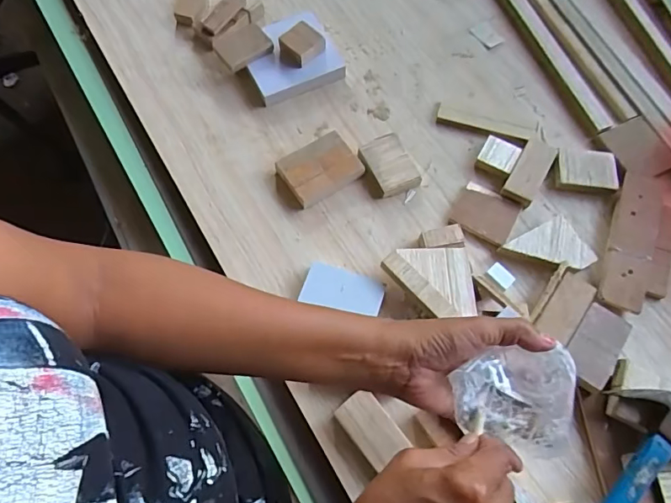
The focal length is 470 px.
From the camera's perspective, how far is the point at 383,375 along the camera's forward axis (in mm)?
318

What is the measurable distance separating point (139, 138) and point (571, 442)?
0.564 metres

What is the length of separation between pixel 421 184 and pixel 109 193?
1.337 feet

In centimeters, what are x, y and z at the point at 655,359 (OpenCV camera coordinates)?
(31.3, 10.6, 46.1)

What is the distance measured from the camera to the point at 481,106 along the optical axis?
0.571 meters

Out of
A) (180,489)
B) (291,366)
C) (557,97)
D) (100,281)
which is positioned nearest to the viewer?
(180,489)

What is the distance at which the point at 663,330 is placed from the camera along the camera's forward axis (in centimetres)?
47.1

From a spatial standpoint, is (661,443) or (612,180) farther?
(612,180)

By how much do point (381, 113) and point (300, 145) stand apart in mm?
112

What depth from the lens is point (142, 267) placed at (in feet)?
0.976

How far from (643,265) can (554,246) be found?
90 mm

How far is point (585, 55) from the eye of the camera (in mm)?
601

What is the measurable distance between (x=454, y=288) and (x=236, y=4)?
1.469ft

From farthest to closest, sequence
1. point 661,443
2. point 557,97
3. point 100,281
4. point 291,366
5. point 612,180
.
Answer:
1. point 557,97
2. point 612,180
3. point 661,443
4. point 291,366
5. point 100,281

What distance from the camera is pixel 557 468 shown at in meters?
0.428

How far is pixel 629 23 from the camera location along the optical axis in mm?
592

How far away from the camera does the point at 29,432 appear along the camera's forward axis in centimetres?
15.6

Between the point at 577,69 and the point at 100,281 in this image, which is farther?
the point at 577,69

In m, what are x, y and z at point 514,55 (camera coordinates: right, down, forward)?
(0.233, -0.255, 0.613)

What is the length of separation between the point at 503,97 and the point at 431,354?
39.7 cm

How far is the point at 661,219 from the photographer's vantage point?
50.7cm

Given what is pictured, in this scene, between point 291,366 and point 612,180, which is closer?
point 291,366

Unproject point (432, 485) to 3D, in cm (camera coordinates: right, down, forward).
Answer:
(5.0, 12.2, 24.5)
